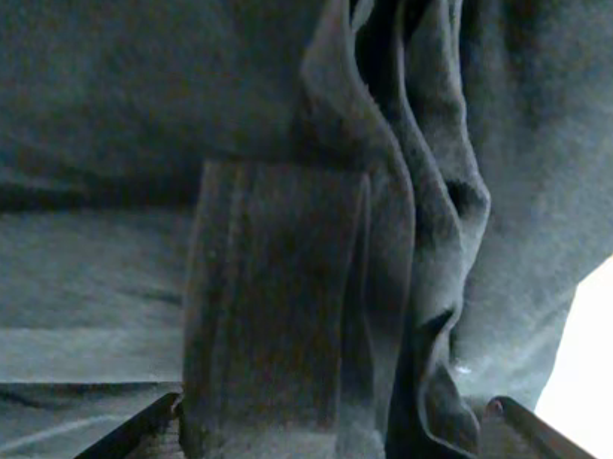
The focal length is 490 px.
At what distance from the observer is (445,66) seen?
0.357ft

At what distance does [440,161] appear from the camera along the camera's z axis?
114 millimetres

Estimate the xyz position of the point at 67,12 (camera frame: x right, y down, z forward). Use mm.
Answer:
(-57, -52, 121)

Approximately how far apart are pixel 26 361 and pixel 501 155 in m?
0.150

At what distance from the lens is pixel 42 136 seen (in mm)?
132

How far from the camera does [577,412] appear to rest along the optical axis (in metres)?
0.182

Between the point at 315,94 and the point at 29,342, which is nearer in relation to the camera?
the point at 315,94

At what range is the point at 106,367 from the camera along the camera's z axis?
15.4 cm

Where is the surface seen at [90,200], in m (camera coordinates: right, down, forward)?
(-0.059, -0.008, 0.136)

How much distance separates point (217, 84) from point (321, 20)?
3.1 centimetres

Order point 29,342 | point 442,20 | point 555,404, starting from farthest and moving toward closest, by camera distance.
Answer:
point 555,404, point 29,342, point 442,20

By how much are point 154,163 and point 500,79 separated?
0.297ft

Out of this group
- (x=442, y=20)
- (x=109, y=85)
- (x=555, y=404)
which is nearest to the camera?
(x=442, y=20)

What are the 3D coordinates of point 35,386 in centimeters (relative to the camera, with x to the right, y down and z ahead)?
(-8.7, 5.1, 15.8)

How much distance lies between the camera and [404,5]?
0.111 m

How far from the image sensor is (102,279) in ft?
0.462

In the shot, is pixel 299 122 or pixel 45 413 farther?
pixel 45 413

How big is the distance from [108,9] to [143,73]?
0.053ft

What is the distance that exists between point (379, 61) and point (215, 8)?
0.042 m

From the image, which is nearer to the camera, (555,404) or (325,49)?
(325,49)

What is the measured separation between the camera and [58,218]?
0.137 m

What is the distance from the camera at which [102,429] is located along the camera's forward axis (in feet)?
0.529

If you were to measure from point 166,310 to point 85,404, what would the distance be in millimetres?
47
